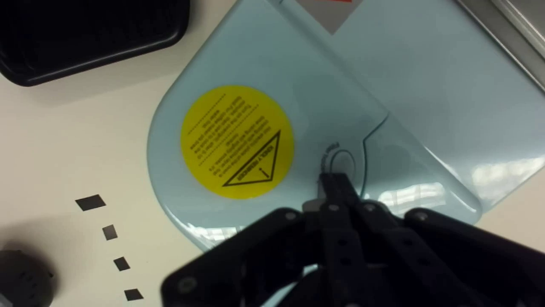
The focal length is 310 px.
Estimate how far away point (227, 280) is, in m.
0.089
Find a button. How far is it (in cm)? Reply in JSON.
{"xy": [343, 164], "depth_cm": 17.5}
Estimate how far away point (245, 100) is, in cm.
17.2
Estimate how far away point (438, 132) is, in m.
0.170
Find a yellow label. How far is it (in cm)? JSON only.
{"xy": [237, 134], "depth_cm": 17.7}
